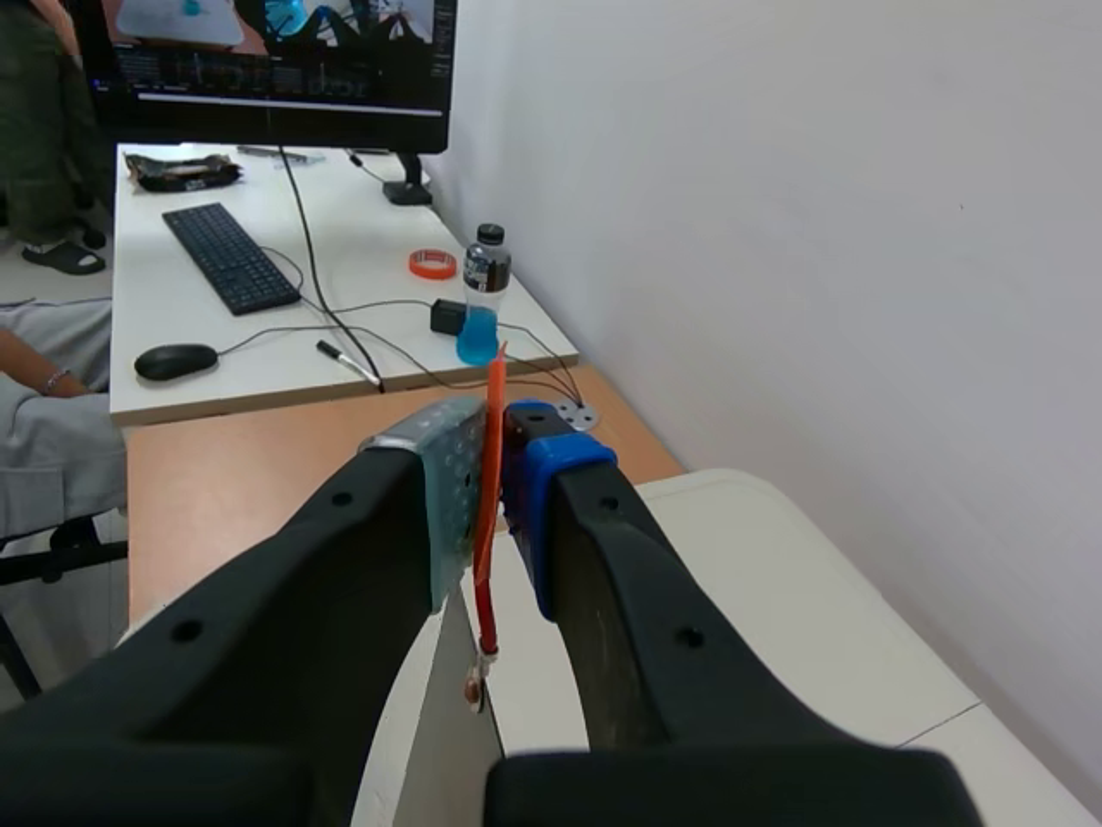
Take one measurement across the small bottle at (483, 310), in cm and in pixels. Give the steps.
Physical size ≈ 22.3 cm
Opposite edges: (478, 365), (491, 224)
Size in pixels = sqrt((491 - 478)^2 + (365 - 224)^2) = 142 px
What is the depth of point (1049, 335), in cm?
53.1
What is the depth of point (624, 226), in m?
1.01
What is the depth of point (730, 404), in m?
0.87
